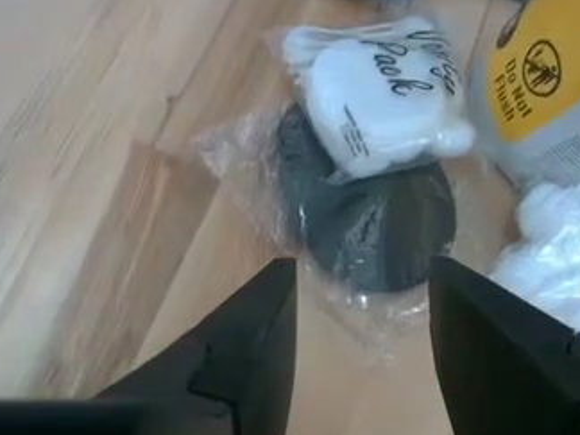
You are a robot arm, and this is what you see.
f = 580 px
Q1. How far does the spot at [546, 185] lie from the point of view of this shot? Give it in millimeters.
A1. around 248 mm

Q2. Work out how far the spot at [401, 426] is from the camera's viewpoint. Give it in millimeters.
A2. around 240 mm

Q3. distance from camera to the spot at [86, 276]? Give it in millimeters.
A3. around 230 mm

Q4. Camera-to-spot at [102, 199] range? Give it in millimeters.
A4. around 239 mm

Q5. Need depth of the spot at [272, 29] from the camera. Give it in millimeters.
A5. around 276 mm

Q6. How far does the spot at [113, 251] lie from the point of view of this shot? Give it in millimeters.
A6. around 234 mm

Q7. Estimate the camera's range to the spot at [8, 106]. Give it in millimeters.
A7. around 240 mm

